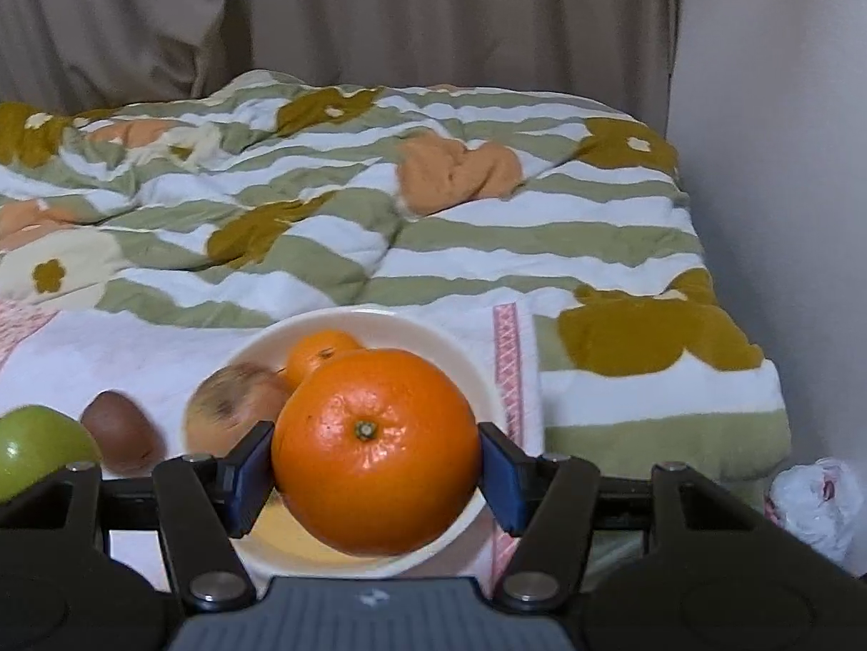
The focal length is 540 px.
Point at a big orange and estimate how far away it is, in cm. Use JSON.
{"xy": [377, 449], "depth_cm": 11.3}
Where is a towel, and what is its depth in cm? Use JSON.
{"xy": [31, 359], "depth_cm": 43.5}
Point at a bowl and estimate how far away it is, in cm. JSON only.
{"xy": [437, 337], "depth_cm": 36.1}
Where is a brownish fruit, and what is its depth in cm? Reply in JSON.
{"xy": [238, 403], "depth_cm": 28.7}
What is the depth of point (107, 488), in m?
0.09
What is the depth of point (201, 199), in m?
0.92
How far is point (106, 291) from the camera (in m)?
0.79
